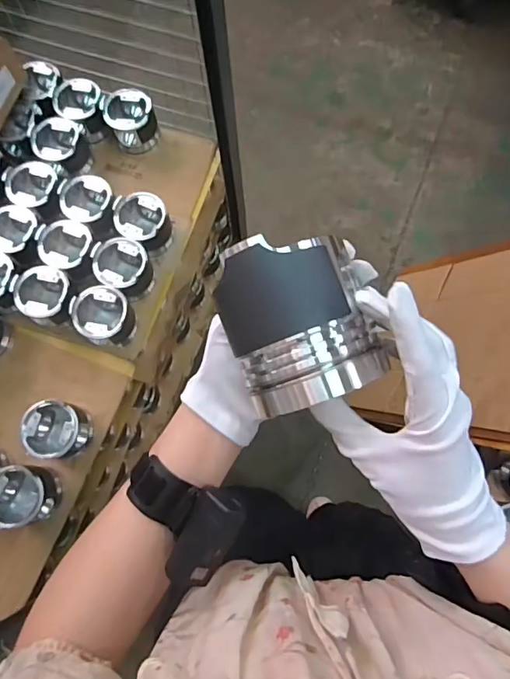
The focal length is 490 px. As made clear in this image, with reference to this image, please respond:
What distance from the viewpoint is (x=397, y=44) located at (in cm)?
185.0

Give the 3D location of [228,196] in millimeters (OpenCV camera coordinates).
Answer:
(-65, -345, 1175)

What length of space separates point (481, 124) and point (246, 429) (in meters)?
1.792

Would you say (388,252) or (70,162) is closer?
(70,162)

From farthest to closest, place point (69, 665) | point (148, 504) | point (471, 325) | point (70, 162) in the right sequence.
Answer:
1. point (471, 325)
2. point (70, 162)
3. point (148, 504)
4. point (69, 665)

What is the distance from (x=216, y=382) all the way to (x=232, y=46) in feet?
5.898

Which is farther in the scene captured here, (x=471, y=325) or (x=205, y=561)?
(x=471, y=325)

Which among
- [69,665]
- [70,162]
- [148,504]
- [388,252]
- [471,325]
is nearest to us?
[69,665]

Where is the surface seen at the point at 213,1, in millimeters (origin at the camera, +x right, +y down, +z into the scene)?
(-60, -489, 701)

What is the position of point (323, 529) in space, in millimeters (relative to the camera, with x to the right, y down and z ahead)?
(74, 205, 524)

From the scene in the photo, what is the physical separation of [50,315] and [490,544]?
0.795m

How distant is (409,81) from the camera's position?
1823mm

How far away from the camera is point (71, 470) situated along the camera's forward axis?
2.941ft

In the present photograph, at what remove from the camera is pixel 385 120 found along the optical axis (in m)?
1.728

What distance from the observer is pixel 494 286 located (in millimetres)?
1189

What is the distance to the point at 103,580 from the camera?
13.89 inches

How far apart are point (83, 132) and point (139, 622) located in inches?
37.29

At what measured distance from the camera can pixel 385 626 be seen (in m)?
0.315

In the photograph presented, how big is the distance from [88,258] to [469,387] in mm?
820

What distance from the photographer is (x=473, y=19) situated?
5.730ft

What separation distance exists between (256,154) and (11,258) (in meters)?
1.090

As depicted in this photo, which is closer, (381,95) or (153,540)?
(153,540)

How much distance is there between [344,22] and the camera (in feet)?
6.048
